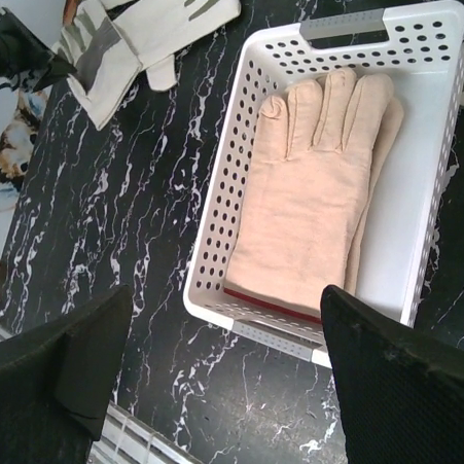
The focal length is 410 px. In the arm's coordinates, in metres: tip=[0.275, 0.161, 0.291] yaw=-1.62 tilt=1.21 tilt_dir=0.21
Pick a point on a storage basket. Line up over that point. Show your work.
Storage basket: at (421, 56)
Going straight down, the gripper lands at: (392, 327)
Gap right in the image: about 0.057 m
Gap up in the image: about 0.238 m
Image right, in the arm's axes = (cos(yaw), sin(yaw)) = (cos(-1.62), sin(-1.62)) = (-0.049, -0.999)
Image up, in the arm's axes = (-sin(yaw), cos(yaw)) = (0.999, -0.049)
Move = gap right * image right + gap up * image up = 0.057 * (-0.049, -0.999) + 0.238 * (0.999, -0.049) = (0.235, -0.069) m
Goal = tip + move = (0.275, 0.161) + (0.235, -0.069) = (0.510, 0.092) m
Length of the move = sqrt(0.235^2 + (-0.069)^2) = 0.245 m
Lined up already (within 0.02 m)? 0.245 >= 0.02, so no
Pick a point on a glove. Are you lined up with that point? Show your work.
Glove: at (309, 173)
Going straight down, the gripper lands at: (392, 327)
Gap right in the image: about -0.055 m
Gap up in the image: about 0.148 m
Image right, in the arm's axes = (cos(yaw), sin(yaw)) = (cos(-1.62), sin(-1.62)) = (-0.049, -0.999)
Image up, in the arm's axes = (-sin(yaw), cos(yaw)) = (0.999, -0.049)
Move = gap right * image right + gap up * image up = -0.055 * (-0.049, -0.999) + 0.148 * (0.999, -0.049) = (0.151, 0.048) m
Goal = tip + move = (0.275, 0.161) + (0.151, 0.048) = (0.426, 0.209) m
Length of the move = sqrt(0.151^2 + 0.048^2) = 0.158 m
Lined up (within 0.02 m)? 0.158 >= 0.02, so no
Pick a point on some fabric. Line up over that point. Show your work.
Fabric: at (393, 116)
Going straight down, the gripper lands at: (392, 327)
Gap right in the image: about 0.027 m
Gap up in the image: about 0.190 m
Image right, in the arm's axes = (cos(yaw), sin(yaw)) = (cos(-1.62), sin(-1.62)) = (-0.049, -0.999)
Image up, in the arm's axes = (-sin(yaw), cos(yaw)) = (0.999, -0.049)
Move = gap right * image right + gap up * image up = 0.027 * (-0.049, -0.999) + 0.190 * (0.999, -0.049) = (0.188, -0.036) m
Goal = tip + move = (0.275, 0.161) + (0.188, -0.036) = (0.463, 0.125) m
Length of the move = sqrt(0.188^2 + (-0.036)^2) = 0.191 m
Lined up already (within 0.02 m)? 0.191 >= 0.02, so no
